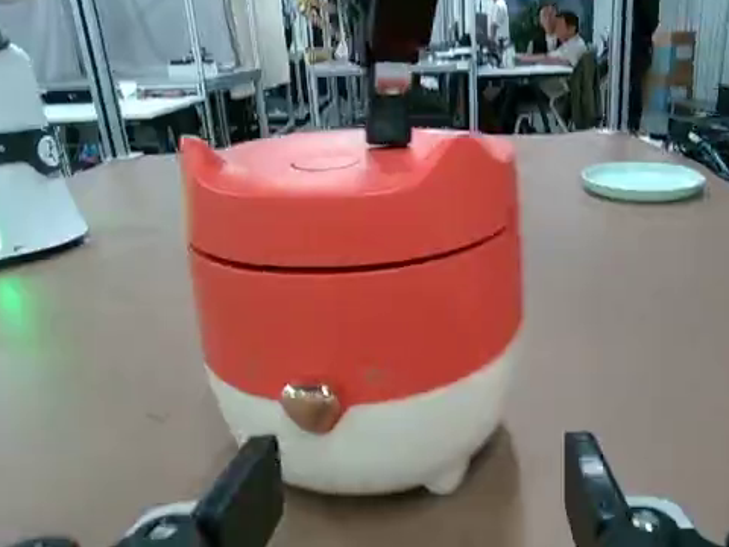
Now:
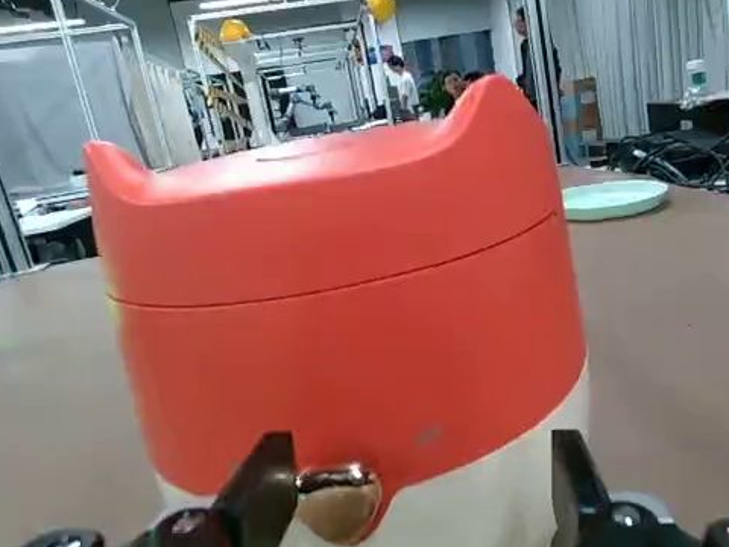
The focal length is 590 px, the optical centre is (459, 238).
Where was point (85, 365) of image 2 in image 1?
[164, 255]
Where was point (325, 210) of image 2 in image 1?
[326, 219]
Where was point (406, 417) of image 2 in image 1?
[365, 359]
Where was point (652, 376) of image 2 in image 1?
[609, 355]
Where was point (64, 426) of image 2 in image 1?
[145, 304]
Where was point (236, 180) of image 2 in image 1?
[273, 187]
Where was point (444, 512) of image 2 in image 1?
[384, 425]
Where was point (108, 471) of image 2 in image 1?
[174, 346]
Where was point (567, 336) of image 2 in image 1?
[497, 322]
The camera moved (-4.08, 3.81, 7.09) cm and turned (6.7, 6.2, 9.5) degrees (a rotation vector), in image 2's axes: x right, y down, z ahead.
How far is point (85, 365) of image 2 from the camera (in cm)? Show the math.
Match in image 1: (164, 255)
Lens distortion: small
With the camera's turn undone = (164, 255) rotated by (-6.7, -6.2, -9.5) degrees = (88, 386)
Parallax in y = 386 - 365 = 21 px
Pixels from centre = 386 - 238 = 148 px
Depth = (focal length × move down - pixels from centre × move ahead) / parallax = (590 × 3.81 - 148 × 7.09) / 21 = (2247.9 - 1049.32) / 21 = 1198.58 / 21 = 57.1 cm
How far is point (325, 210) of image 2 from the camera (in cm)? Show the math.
Match in image 1: (326, 219)
Lens distortion: small
With the camera's turn undone = (326, 219) rotated by (-6.7, -6.2, -9.5) degrees = (261, 317)
Parallax in y = 317 - 210 = 107 px
Pixels from centre = 317 - 238 = 79 px
Depth = (focal length × move down - pixels from centre × move ahead) / parallax = (590 × 3.81 - 79 × 7.09) / 107 = (2247.9 - 560.11) / 107 = 1687.79 / 107 = 15.8 cm
